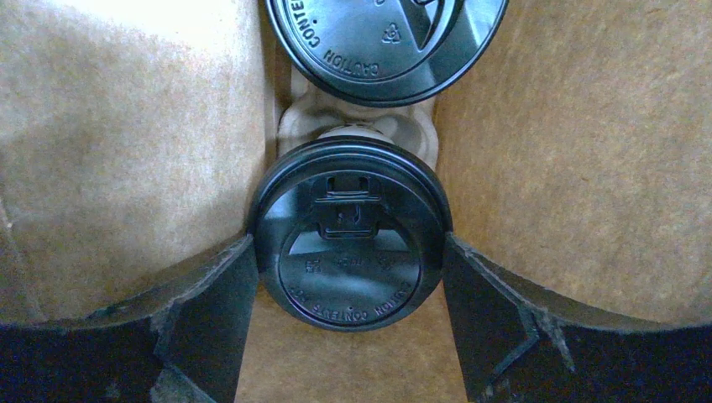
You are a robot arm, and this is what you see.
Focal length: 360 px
| depth at point (393, 248) | 13.6 cm. |
| sensor-to-point (373, 201) distance | 13.4 cm. |
| point (332, 268) camera distance | 13.4 cm. |
| point (332, 268)–point (373, 201) distance | 2.9 cm. |
| 3D dist point (429, 243) to point (393, 180) | 2.7 cm. |
| point (429, 243) z-depth | 13.5 cm. |
| camera-to-point (385, 170) distance | 13.4 cm. |
| depth at point (393, 180) | 13.2 cm. |
